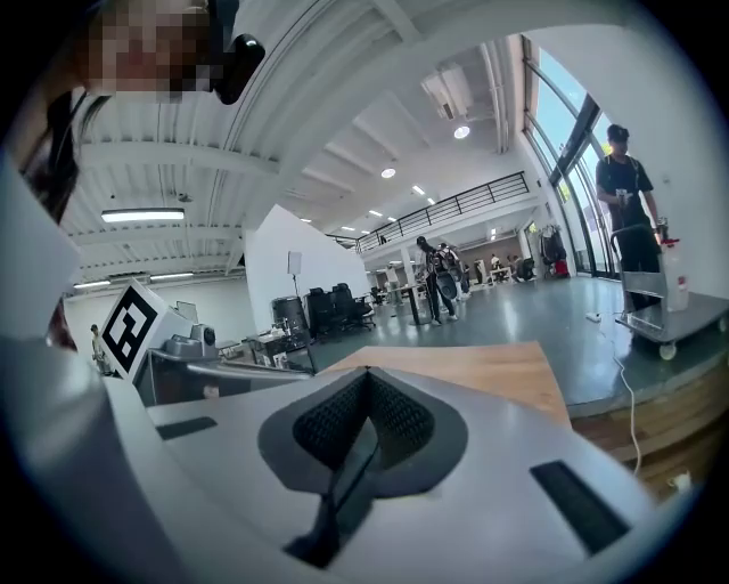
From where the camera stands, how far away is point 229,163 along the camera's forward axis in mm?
1294

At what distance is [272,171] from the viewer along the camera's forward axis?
1663 millimetres

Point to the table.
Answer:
(478, 370)

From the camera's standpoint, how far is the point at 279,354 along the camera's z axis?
155.3 centimetres
